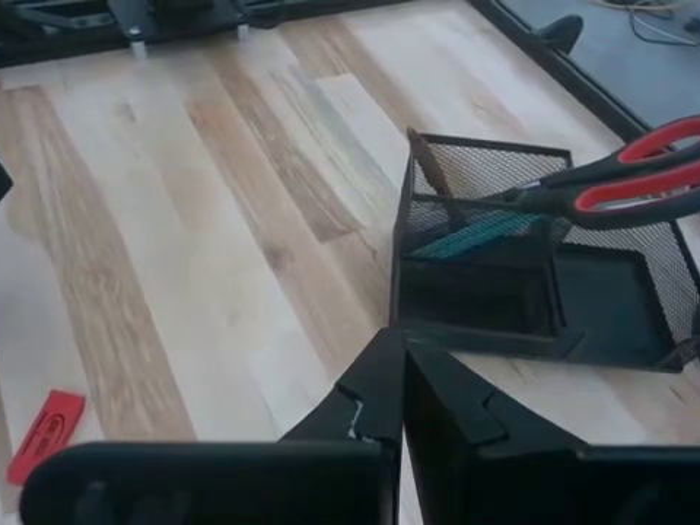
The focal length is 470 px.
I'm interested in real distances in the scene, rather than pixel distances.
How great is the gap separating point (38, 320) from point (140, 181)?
130mm

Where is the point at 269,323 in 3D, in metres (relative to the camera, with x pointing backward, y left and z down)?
(-0.323, 0.055, 0.041)

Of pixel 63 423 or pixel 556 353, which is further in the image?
pixel 556 353

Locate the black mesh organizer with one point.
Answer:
(530, 277)

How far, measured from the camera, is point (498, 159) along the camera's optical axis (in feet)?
1.002

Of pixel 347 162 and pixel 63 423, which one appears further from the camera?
pixel 347 162

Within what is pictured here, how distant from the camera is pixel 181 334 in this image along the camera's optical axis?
310 mm

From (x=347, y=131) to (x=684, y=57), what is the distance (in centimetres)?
277.7

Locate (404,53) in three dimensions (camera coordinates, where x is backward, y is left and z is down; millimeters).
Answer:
(-529, -61, -234)

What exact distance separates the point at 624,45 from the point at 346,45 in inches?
98.08

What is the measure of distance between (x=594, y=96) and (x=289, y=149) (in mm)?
345

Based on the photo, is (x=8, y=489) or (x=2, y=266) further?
(x=2, y=266)

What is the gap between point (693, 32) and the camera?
255.2 centimetres

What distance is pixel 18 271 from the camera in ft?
1.046

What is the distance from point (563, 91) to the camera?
53.4cm

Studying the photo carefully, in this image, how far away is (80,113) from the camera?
1.339 ft

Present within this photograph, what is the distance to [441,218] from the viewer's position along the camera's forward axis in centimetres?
29.7

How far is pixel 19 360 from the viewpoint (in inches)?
11.28
